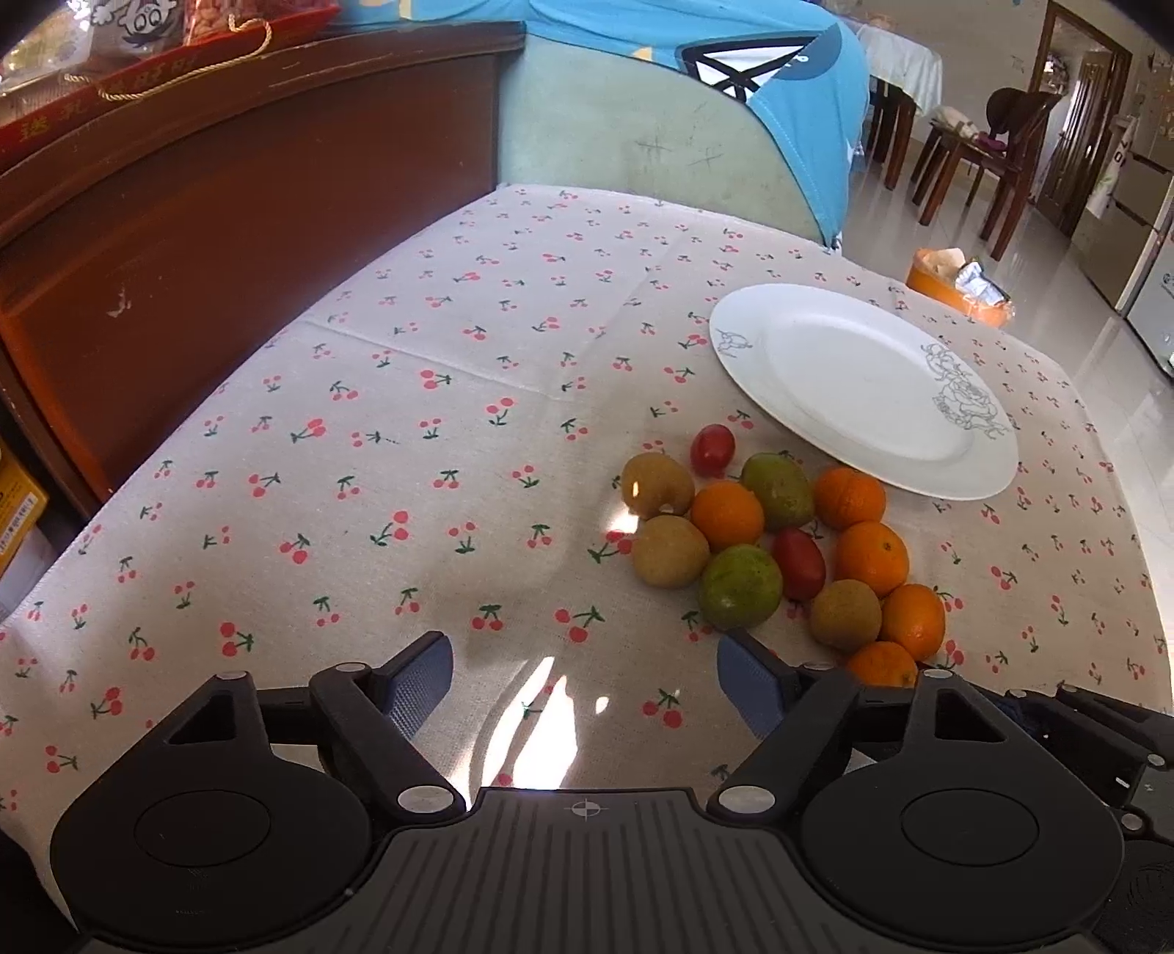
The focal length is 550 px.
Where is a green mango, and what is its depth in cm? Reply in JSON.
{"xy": [738, 588], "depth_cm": 17.9}
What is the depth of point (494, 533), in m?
0.215
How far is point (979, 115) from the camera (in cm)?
239.4
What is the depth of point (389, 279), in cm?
32.4
